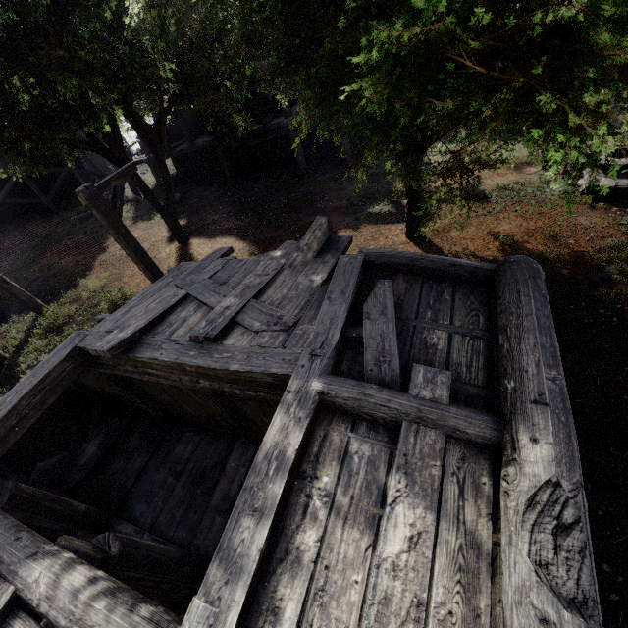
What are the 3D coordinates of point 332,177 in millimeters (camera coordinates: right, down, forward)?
(897, -6764, 15516)

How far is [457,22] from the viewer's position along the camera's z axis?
3.69 meters

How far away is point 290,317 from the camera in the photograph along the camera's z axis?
4.24 metres

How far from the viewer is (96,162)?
26.1m

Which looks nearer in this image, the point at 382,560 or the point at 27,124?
the point at 382,560

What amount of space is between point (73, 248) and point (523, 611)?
2169cm

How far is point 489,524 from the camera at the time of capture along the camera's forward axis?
2.53 meters

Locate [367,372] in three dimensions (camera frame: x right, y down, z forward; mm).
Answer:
(593, 648, 3482)

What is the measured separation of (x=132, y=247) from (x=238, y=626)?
7.35 meters

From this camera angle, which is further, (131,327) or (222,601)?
(131,327)

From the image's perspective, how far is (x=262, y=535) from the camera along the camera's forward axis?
2.54 meters

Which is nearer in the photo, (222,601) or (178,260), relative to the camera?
(222,601)

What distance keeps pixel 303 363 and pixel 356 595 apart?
203 centimetres

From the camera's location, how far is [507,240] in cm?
941

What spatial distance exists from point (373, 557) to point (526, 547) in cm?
111

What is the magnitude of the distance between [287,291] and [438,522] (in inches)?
137

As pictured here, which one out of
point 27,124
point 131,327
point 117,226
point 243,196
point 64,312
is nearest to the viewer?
point 131,327

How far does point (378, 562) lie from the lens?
2432 mm

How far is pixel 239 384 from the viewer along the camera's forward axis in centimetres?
420

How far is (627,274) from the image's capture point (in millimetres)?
7703

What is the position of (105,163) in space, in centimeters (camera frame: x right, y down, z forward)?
(-1428, -1031, 2150)

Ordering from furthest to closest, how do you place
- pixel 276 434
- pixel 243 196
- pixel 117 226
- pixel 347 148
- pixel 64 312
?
1. pixel 243 196
2. pixel 347 148
3. pixel 64 312
4. pixel 117 226
5. pixel 276 434

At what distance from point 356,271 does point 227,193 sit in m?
15.4
